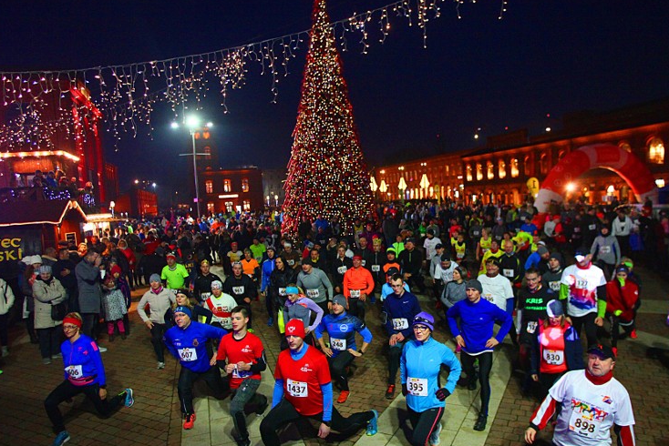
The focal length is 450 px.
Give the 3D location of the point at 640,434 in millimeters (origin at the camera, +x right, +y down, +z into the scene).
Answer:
(3643, 2525, 5239)

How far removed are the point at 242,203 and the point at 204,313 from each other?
241 ft

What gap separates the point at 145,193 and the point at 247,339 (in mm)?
79151

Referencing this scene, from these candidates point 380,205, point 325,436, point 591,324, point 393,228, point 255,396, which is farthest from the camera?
point 380,205

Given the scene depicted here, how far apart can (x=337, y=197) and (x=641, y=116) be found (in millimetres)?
39401

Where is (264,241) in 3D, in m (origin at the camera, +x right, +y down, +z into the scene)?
(-2.46, 0.67, 16.14)

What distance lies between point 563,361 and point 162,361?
6942mm

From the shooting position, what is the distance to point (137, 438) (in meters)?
6.05

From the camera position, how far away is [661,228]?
13.7 meters

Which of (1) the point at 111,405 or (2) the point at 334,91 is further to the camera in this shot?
(2) the point at 334,91

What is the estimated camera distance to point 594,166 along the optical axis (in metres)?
22.0

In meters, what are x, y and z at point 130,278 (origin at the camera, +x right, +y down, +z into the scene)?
(-7.29, 2.02, 16.47)

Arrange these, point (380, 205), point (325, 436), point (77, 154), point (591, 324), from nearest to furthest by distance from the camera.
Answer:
point (325, 436) < point (591, 324) < point (380, 205) < point (77, 154)

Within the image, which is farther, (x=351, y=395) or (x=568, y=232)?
(x=568, y=232)

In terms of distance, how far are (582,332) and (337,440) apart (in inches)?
231

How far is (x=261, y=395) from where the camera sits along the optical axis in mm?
6118

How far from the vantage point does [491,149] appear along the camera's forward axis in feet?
195

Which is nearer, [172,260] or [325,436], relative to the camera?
[325,436]

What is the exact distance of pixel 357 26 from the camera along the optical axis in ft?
42.0

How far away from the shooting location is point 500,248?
11173 mm

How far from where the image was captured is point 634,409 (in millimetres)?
5870

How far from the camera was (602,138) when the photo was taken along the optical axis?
43.8m

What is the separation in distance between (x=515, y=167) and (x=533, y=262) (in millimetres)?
50451
